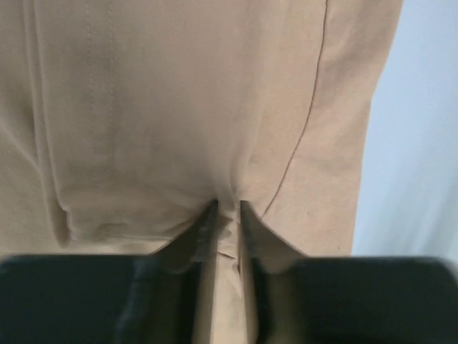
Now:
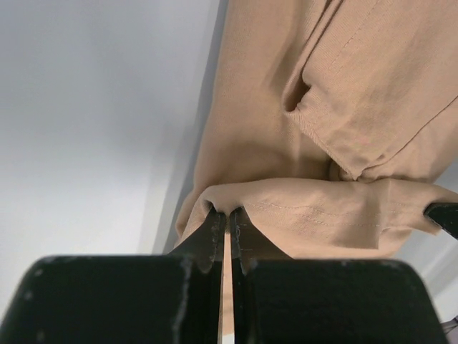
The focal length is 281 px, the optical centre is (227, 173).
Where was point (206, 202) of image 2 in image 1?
moved
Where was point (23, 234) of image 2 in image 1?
out of view
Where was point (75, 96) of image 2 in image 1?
out of view
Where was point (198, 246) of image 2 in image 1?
on the gripper
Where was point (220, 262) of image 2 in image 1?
on the gripper
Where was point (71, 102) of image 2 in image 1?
out of view
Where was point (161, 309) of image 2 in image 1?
on the gripper
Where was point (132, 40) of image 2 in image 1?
out of view
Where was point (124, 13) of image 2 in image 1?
out of view
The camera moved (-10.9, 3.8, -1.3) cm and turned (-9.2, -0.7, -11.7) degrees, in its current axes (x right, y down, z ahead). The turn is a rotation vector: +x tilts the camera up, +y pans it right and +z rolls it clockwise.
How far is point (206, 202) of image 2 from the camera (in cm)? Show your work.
Same point in image 1: it moved, so can't triangulate
Estimated depth ≈ 14.4 cm
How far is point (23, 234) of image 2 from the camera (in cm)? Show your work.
Same point in image 1: out of view, so can't triangulate
Estimated depth ≈ 15.5 cm
